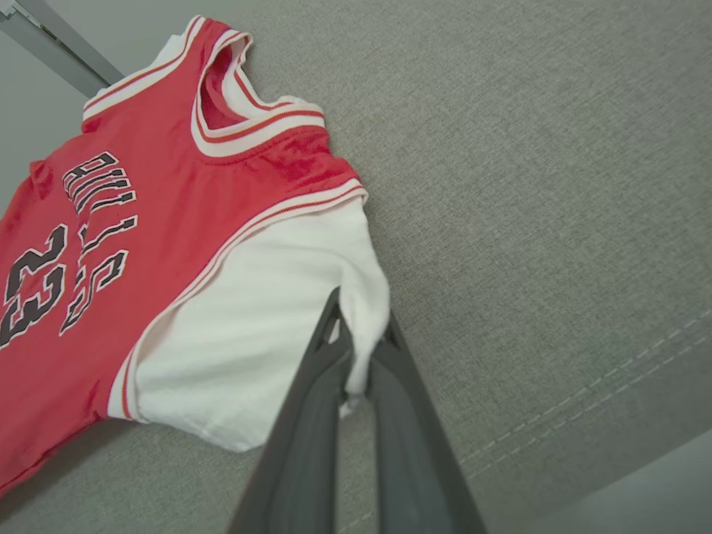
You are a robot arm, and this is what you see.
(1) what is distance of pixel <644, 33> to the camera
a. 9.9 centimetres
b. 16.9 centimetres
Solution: b
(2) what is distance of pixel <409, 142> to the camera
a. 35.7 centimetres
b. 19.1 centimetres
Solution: b
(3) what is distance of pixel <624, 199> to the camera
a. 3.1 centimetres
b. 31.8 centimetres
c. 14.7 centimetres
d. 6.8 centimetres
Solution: c
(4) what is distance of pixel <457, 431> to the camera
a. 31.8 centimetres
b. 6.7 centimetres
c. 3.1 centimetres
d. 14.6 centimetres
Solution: d
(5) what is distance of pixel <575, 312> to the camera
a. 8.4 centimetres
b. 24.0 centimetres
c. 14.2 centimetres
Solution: c
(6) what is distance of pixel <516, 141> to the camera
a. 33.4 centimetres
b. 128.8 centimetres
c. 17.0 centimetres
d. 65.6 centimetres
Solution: c
